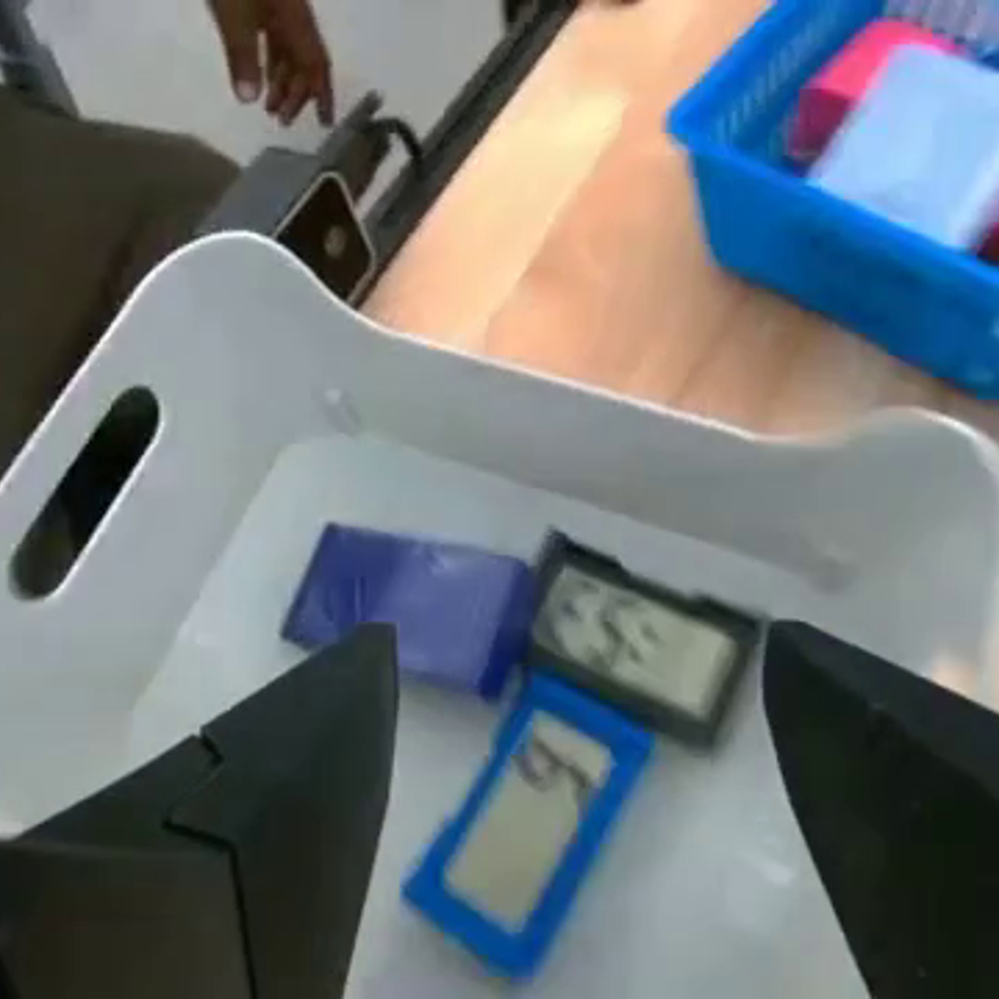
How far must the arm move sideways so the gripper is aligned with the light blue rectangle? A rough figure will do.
Right by 4 inches.
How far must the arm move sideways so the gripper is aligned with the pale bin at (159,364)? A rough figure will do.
Left by 4 inches.
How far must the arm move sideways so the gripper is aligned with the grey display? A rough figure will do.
Right by 1 inch.
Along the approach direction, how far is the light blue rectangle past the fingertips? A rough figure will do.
6 inches.
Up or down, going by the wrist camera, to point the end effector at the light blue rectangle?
Up.
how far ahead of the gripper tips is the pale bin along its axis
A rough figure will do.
5 inches.
